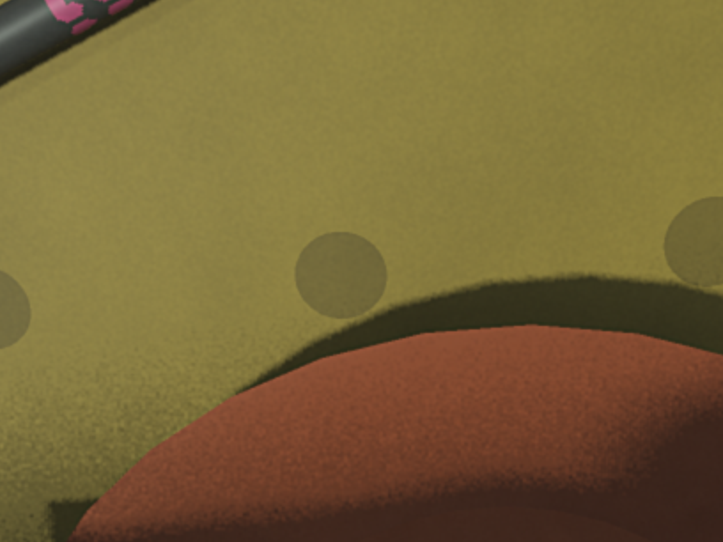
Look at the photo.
Input: the depth at the spot at <385, 163>? Tell me briefly.
Output: The range from the camera to the spot at <385, 163> is 4.3 inches.
Input: Say the depth of the spot at <683, 333>. Tell me briefly.
Output: The camera sees the spot at <683, 333> at a depth of 4.6 inches.
Input: Find the distance between the spot at <640, 312> and the camera. Tell me briefly.
Output: Looking through the camera, the spot at <640, 312> is about 4.5 inches away.
Input: How much distance separates the camera from the spot at <264, 431>? Tell me briefly.
Output: The spot at <264, 431> sits 4.3 inches from the camera.
Input: How far is the spot at <461, 6> from me, looking through this camera? Tell me briefly.
Output: Seen from the camera, the spot at <461, 6> lies at a depth of 4.1 inches.
